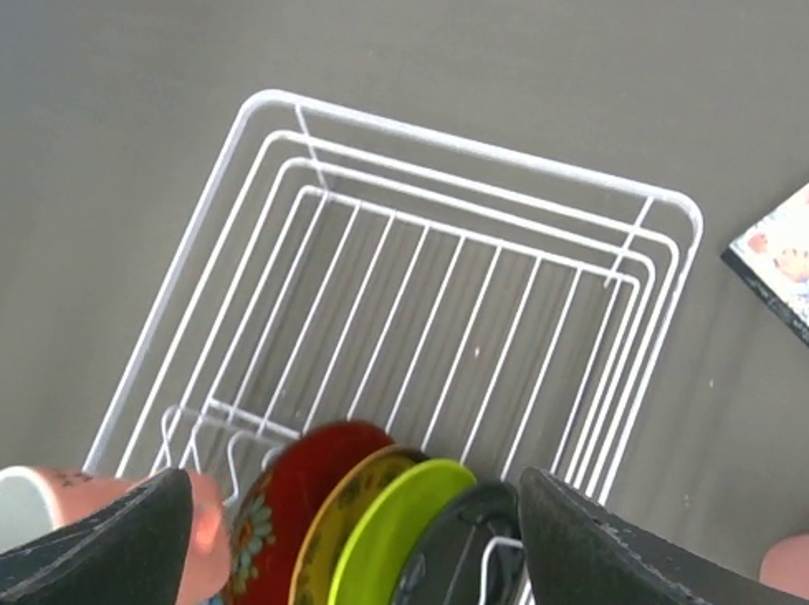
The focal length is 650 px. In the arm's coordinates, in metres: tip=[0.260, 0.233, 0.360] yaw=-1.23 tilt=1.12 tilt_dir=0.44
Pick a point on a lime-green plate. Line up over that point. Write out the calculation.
Lime-green plate: at (387, 534)
Where the gripper would land: (434, 521)
Offset right in the picture ≈ -0.028 m
Offset up in the picture ≈ -0.007 m
Picture right, in the arm's axes = (cos(yaw), sin(yaw)) = (cos(-1.23), sin(-1.23)) = (0.334, -0.942)
Picture up, in the arm's axes = (-sin(yaw), cos(yaw)) = (0.942, 0.334)
Move = offset right * picture right + offset up * picture up = -0.028 * (0.334, -0.942) + (-0.007) * (0.942, 0.334) = (-0.016, 0.024) m
Target = tip + move = (0.260, 0.233) + (-0.016, 0.024) = (0.244, 0.257) m
Length of the move = sqrt((-0.016)^2 + 0.024^2) = 0.029 m
Already lined up (within 0.02 m)? 0.029 >= 0.02, so no
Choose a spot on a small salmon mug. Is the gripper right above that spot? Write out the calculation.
Small salmon mug: at (23, 503)
Where the gripper would land: (434, 521)
Offset right in the picture ≈ -0.131 m
Offset up in the picture ≈ -0.001 m
Picture right, in the arm's axes = (cos(yaw), sin(yaw)) = (cos(-1.23), sin(-1.23)) = (0.334, -0.942)
Picture up, in the arm's axes = (-sin(yaw), cos(yaw)) = (0.942, 0.334)
Move = offset right * picture right + offset up * picture up = -0.131 * (0.334, -0.942) + (-0.001) * (0.942, 0.334) = (-0.045, 0.123) m
Target = tip + move = (0.260, 0.233) + (-0.045, 0.123) = (0.215, 0.356) m
Length of the move = sqrt((-0.045)^2 + 0.123^2) = 0.131 m
Lined up (within 0.02 m)? 0.131 >= 0.02, so no
